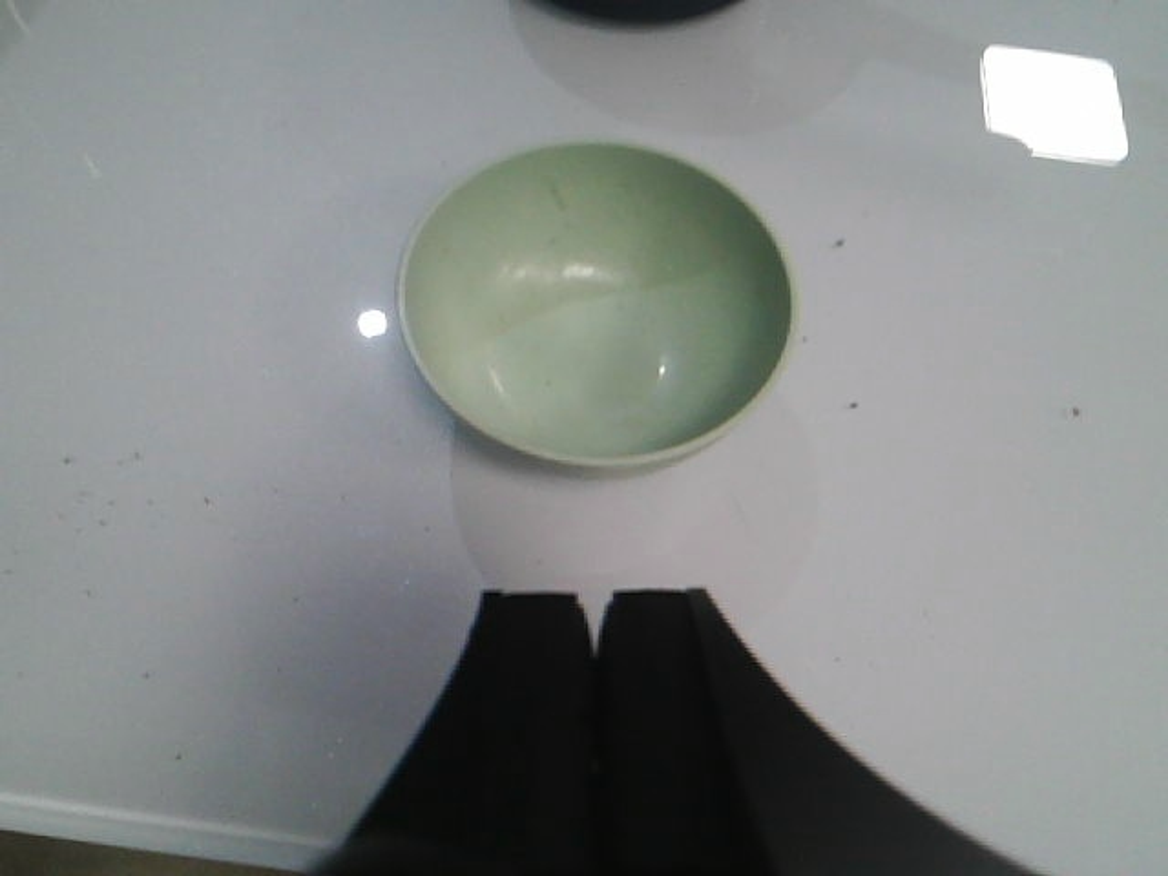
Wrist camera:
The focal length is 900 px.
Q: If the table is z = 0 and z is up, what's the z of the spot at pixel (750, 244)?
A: Its height is 4.6cm.
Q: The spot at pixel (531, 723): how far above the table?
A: Its height is 21.6cm.
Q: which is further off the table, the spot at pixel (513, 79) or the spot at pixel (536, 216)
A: The spot at pixel (536, 216) is higher.
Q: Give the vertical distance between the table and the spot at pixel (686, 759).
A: It's 21.7cm up.
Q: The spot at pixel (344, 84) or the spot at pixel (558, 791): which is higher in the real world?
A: It's the spot at pixel (558, 791).
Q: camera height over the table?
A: It's 30.4cm up.
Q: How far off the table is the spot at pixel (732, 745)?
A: It's 21.9cm up.
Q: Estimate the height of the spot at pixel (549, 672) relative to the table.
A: Its height is 21.0cm.
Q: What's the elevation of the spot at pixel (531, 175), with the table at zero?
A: It's 3.9cm up.
